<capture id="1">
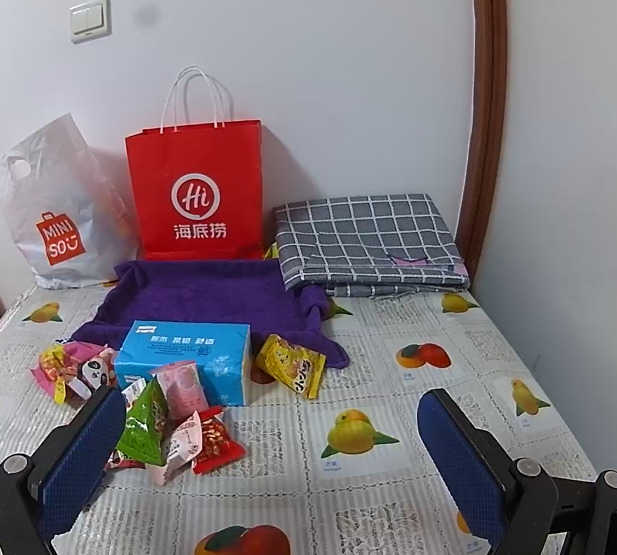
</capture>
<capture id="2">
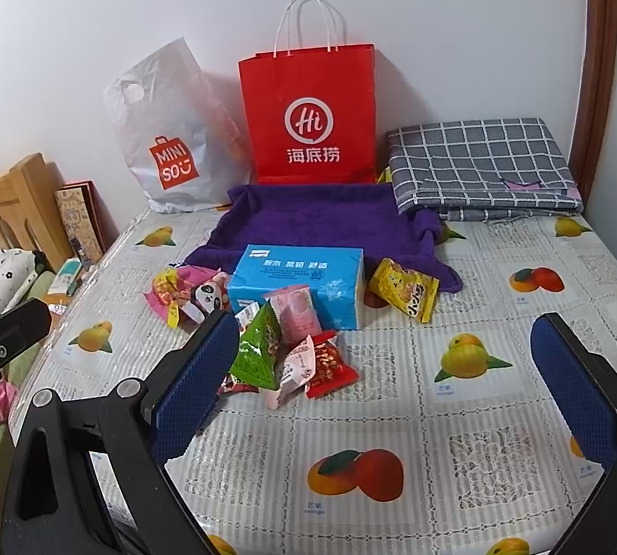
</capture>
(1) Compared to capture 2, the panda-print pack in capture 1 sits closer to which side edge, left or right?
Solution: left
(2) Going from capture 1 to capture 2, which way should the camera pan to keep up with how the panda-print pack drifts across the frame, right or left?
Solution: right
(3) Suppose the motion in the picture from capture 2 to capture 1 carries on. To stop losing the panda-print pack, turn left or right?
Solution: left
